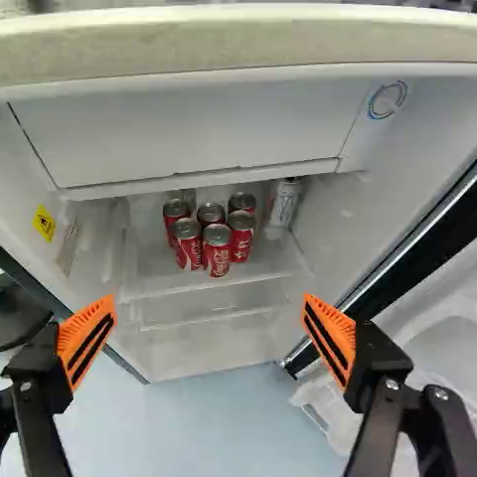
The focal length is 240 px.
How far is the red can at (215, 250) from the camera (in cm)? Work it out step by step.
True size ~ 4.4 cm
Edge pixels: (204, 250), (229, 250)
Size in pixels = 229 - 204 = 25 px
Depth = focal length * true size / size in pixels = 240 * 4.4 / 25 = 42.2 cm
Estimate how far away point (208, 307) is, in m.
0.623
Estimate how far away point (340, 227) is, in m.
0.385
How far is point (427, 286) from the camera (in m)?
0.268
